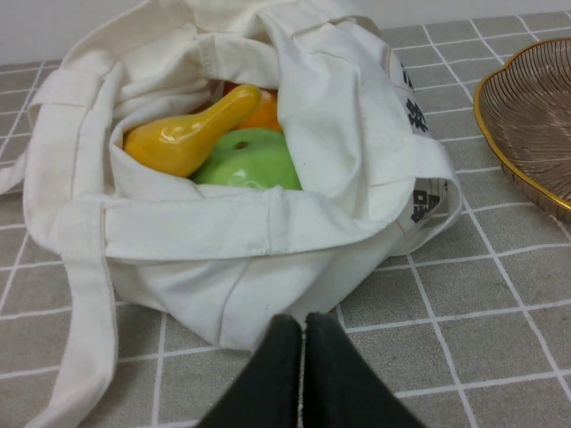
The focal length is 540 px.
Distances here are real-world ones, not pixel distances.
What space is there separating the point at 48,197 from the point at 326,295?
0.142 m

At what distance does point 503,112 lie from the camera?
1.284 ft

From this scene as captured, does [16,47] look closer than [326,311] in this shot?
No

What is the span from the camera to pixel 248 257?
230 mm

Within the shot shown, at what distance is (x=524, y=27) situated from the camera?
516 millimetres

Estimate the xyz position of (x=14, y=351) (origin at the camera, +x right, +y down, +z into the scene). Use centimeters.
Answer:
(-14.0, 7.1, 28.1)

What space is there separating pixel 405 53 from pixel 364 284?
279 millimetres

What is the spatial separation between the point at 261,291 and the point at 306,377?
12.8 centimetres

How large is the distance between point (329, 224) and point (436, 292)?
0.101m

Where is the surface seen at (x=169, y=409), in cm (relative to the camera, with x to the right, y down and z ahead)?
(-5.4, 9.1, 25.0)

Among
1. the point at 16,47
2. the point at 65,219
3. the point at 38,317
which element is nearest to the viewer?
the point at 65,219

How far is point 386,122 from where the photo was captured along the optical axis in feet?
0.849

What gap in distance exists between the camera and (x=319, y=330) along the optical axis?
0.105 m

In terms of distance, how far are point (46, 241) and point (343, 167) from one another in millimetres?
142

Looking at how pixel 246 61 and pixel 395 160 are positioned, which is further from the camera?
pixel 246 61

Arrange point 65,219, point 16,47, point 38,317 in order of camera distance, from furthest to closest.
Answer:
point 16,47, point 38,317, point 65,219

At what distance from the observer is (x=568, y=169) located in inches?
14.12

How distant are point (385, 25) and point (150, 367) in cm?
41.1

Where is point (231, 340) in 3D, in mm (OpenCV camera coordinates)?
(-25, 58, 246)

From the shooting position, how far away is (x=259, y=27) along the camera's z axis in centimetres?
31.6

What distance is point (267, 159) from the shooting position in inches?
10.67

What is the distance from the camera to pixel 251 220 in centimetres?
22.3

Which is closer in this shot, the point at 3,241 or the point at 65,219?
the point at 65,219
